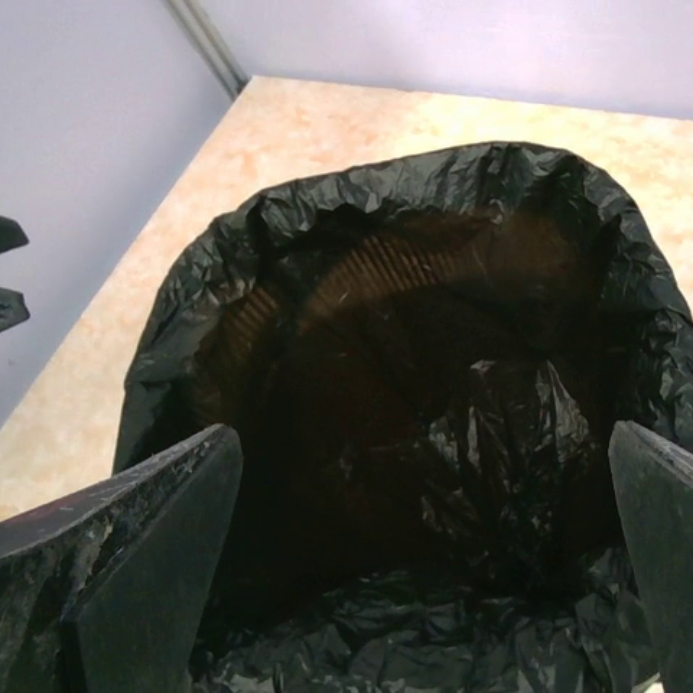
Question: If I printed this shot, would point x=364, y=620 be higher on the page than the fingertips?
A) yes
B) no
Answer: B

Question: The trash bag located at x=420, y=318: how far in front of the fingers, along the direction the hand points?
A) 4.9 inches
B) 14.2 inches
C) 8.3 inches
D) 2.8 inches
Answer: C

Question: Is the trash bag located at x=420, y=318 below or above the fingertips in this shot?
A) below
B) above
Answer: B

